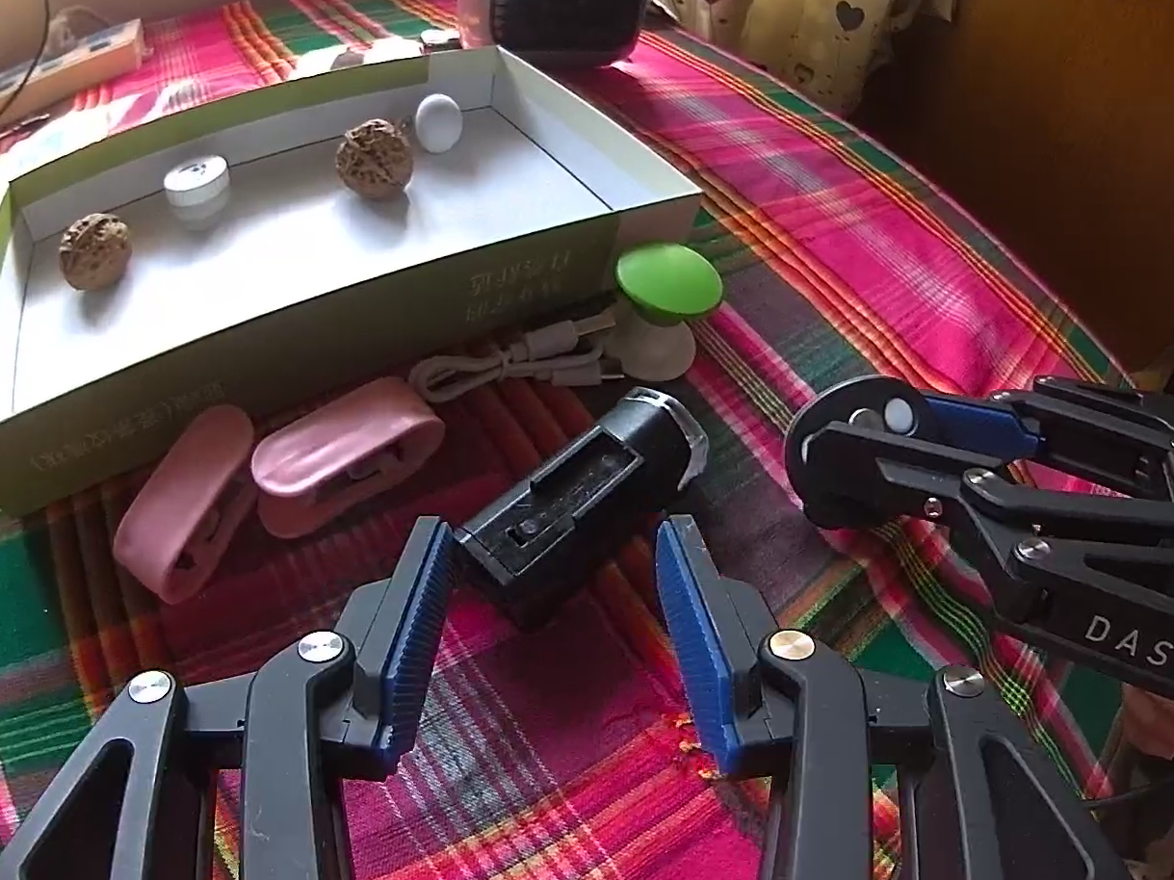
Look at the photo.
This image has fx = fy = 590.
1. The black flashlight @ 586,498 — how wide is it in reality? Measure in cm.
2.5 cm
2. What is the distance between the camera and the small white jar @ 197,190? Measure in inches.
7.3 in
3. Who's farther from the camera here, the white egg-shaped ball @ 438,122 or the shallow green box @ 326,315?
the white egg-shaped ball
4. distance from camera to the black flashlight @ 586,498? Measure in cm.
12.8 cm
